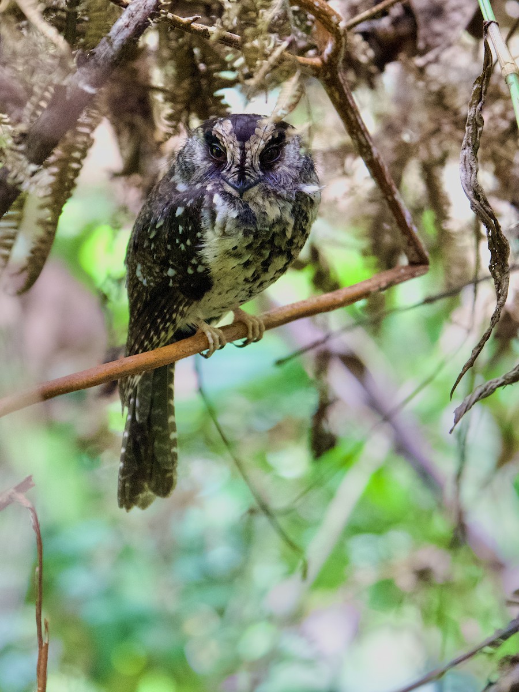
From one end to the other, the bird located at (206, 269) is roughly 22.0cm.
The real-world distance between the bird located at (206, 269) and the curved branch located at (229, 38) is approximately 11.9cm.
